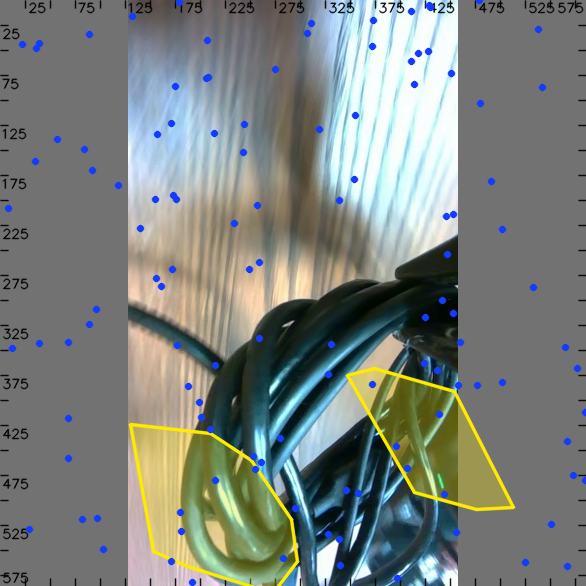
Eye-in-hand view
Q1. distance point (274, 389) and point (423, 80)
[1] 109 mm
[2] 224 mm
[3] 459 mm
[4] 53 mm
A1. 1

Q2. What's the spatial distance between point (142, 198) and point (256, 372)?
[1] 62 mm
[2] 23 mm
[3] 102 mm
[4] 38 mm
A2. 1

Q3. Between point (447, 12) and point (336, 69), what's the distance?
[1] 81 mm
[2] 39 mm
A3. 2

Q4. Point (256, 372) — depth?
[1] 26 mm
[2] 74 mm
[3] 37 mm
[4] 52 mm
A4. 2

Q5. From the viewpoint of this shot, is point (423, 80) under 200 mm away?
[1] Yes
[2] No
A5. 1

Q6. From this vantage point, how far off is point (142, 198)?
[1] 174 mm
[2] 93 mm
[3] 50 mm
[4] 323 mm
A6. 2

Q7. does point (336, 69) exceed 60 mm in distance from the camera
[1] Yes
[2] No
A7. 1

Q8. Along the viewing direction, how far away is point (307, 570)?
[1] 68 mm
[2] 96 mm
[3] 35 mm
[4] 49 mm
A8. 2

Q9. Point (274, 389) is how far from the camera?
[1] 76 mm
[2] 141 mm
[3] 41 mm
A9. 1

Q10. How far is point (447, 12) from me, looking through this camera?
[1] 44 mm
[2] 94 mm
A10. 2

